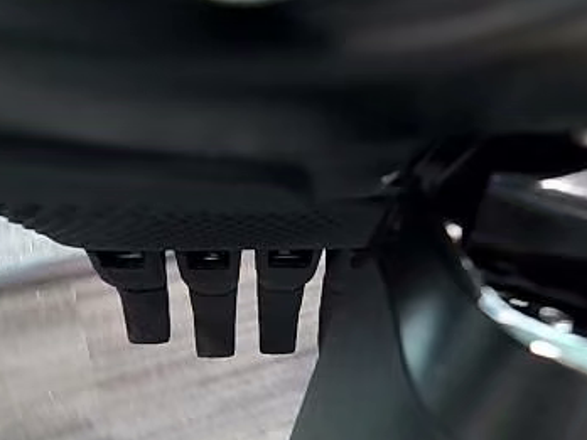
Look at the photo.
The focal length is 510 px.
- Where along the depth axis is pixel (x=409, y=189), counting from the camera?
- 7.4 centimeters
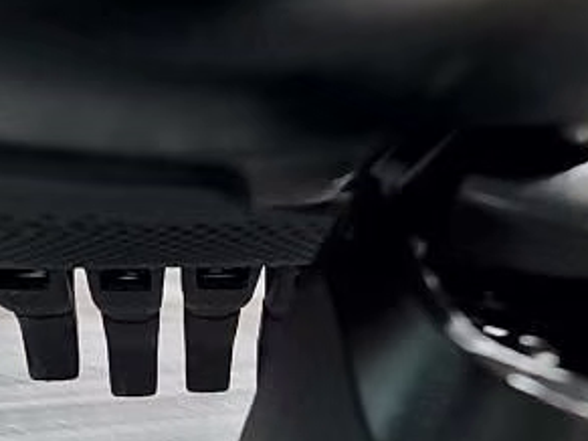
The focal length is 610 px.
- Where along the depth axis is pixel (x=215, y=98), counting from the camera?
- 5.8 centimeters
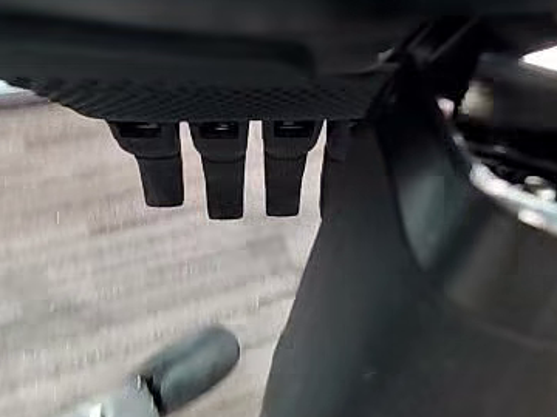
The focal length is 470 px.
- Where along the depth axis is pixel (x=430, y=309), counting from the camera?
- 6.4 centimeters
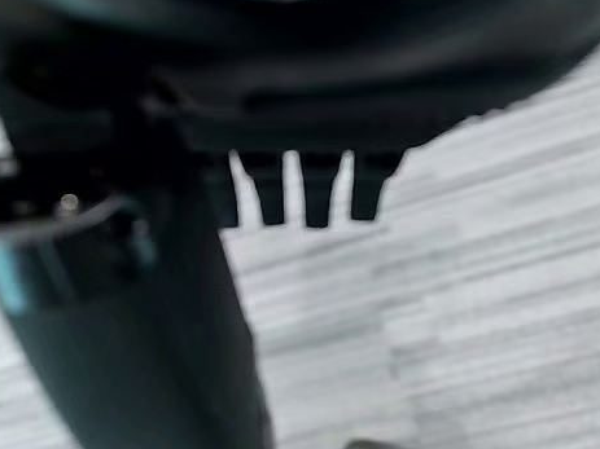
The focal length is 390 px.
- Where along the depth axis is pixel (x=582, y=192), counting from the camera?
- 60.5 centimeters
